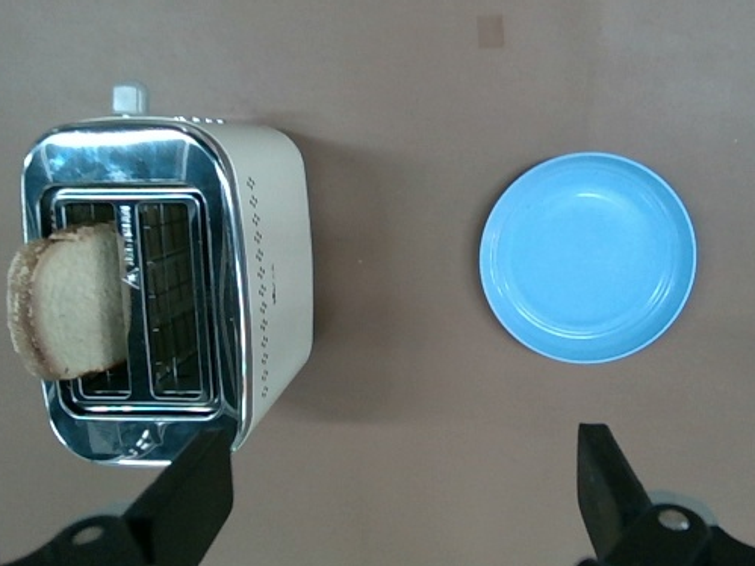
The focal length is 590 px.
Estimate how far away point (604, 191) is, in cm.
54.4
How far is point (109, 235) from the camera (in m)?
0.41
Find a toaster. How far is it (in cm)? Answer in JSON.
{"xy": [203, 195], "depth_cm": 38.9}
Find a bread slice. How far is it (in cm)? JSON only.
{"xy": [68, 301], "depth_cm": 37.7}
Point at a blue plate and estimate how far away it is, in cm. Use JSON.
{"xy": [589, 238], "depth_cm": 55.3}
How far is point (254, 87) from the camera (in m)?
0.56
